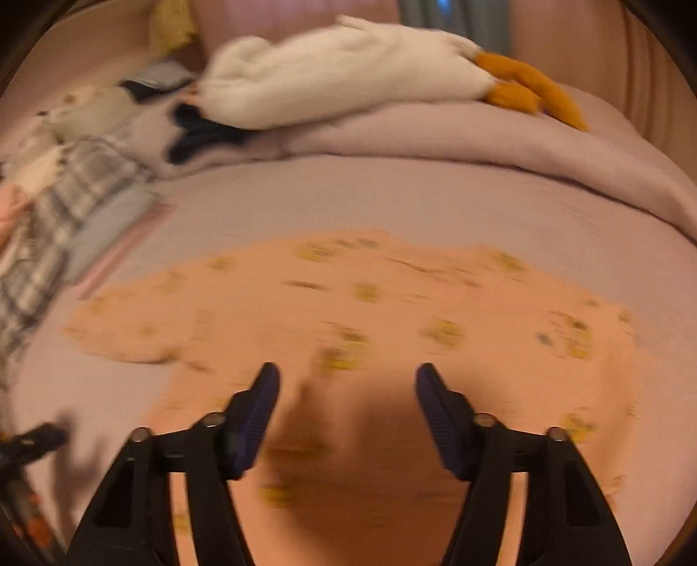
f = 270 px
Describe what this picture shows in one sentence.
A two-fingered black gripper is held over an orange patterned top spread on a bed, with a white plush toy on rolled bedding behind it and a pile of clothes or fabrics to the left.
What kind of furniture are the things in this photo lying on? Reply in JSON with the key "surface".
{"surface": "bed"}
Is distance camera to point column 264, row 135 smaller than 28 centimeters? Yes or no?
No
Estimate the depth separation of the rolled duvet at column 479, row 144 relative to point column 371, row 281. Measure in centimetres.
6.8 centimeters
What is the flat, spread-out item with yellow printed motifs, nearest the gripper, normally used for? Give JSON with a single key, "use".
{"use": "wearing on the upper body"}
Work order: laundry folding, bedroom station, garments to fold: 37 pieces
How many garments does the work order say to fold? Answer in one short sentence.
The work order says to fold 37 pieces.
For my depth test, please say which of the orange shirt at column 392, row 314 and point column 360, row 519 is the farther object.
The orange shirt at column 392, row 314
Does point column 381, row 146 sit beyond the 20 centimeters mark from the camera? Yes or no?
Yes
